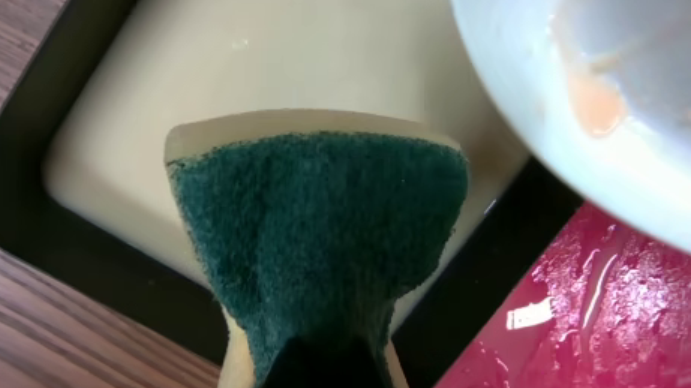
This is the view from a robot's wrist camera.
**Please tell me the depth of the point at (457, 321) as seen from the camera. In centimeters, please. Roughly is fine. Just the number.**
21

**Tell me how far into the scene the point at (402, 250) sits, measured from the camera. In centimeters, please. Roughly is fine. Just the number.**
9

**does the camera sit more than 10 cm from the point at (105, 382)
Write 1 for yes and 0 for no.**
1

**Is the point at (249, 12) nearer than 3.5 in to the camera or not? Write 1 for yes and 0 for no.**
0

